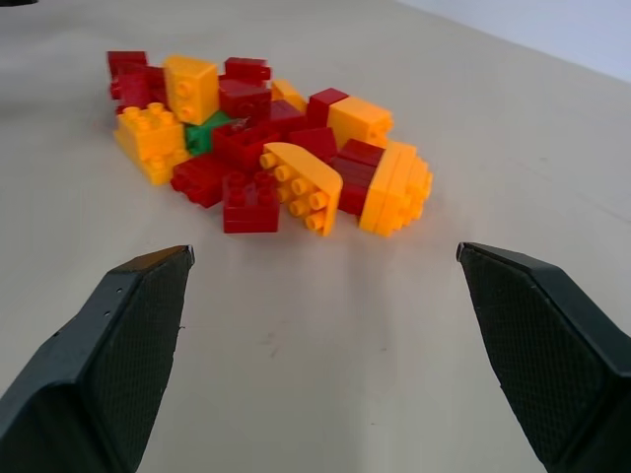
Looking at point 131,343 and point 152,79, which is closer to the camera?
point 131,343

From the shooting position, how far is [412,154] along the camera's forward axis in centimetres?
24.1

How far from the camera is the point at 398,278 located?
21.3 centimetres

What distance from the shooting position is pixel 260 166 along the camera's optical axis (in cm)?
23.1

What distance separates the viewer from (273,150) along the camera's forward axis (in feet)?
0.730

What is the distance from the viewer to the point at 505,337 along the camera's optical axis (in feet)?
0.262

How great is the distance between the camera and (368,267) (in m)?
0.217

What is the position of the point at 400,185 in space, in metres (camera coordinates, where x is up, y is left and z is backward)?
(0.028, -0.050, -0.213)

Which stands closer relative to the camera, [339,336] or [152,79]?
[339,336]

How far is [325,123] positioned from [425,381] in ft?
0.612

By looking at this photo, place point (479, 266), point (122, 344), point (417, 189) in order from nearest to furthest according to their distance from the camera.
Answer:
1. point (122, 344)
2. point (479, 266)
3. point (417, 189)

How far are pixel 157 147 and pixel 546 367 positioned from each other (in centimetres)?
23.2

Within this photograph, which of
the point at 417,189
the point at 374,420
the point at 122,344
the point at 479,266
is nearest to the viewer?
the point at 122,344

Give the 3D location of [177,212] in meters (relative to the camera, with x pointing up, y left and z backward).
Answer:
(0.014, 0.081, -0.237)

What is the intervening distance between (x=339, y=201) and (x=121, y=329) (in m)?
0.174

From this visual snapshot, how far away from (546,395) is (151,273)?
0.076m

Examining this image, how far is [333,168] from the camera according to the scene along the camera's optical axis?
0.772 feet

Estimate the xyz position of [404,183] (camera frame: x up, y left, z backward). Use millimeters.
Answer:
(29, -53, -215)

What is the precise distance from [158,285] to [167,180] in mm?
185

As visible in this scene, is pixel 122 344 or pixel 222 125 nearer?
pixel 122 344

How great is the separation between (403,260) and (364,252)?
0.023m

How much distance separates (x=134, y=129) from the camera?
231 mm

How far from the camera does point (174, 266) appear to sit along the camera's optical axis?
0.291 ft
